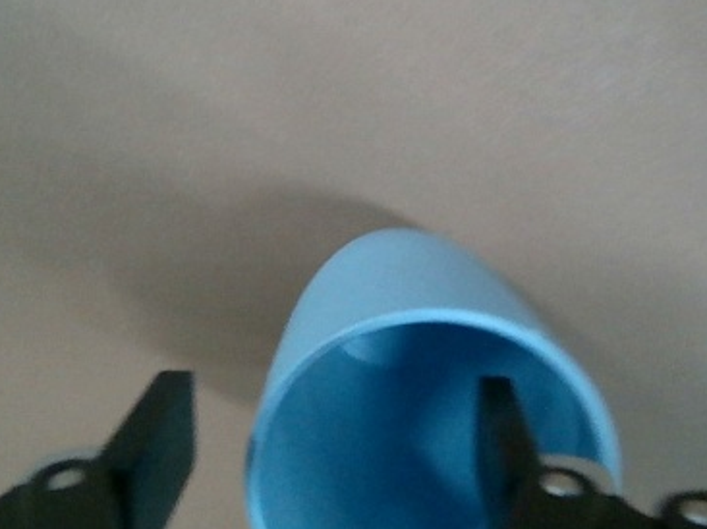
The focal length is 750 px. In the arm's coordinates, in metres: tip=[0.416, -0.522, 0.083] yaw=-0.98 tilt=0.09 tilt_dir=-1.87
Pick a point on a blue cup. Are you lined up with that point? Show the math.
Blue cup: at (364, 504)
Spot straight below the gripper: (335, 301)
Gap right in the image ≈ 0.007 m
Gap up in the image ≈ -0.030 m
Image right, in the arm's axes = (cos(yaw), sin(yaw)) = (cos(-0.98), sin(-0.98)) = (0.557, -0.830)
Image up, in the arm's axes = (-sin(yaw), cos(yaw)) = (0.830, 0.557)
Move = gap right × image right + gap up × image up = 0.007 × (0.557, -0.830) + (-0.030) × (0.830, 0.557) = (-0.021, -0.023) m
Target = tip + move = (0.416, -0.522) + (-0.021, -0.023) = (0.395, -0.545) m
Length of the move = √((-0.021)² + (-0.023)²) = 0.031 m
Lined up (within 0.02 m)? 0.031 ≥ 0.02, so no
